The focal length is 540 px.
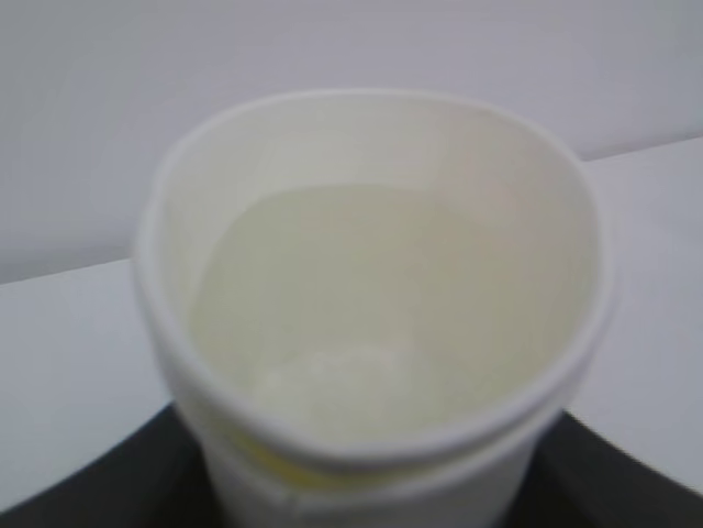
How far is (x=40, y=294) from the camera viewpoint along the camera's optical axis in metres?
0.306

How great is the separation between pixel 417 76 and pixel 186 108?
0.173 meters

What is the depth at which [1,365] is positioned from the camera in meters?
0.260

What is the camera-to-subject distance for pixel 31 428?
231 millimetres

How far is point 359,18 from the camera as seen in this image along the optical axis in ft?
1.176

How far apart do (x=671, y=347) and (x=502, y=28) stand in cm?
26.0

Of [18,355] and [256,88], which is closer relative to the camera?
[18,355]

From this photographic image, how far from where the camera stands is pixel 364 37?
36.8 cm

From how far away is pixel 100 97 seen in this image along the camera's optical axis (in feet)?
1.005

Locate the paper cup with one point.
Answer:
(375, 318)

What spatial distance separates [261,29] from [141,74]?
76 mm

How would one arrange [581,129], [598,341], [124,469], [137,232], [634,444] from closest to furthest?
[124,469] < [634,444] < [598,341] < [137,232] < [581,129]

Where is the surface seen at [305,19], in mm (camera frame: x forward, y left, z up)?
(341, 29, 142)

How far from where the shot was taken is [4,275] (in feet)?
1.100

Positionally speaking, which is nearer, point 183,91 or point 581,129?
point 183,91

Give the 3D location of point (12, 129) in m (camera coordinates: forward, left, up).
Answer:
(0.294, 0.183, 0.063)

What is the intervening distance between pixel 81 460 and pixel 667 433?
25.7 centimetres

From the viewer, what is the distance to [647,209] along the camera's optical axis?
458 millimetres
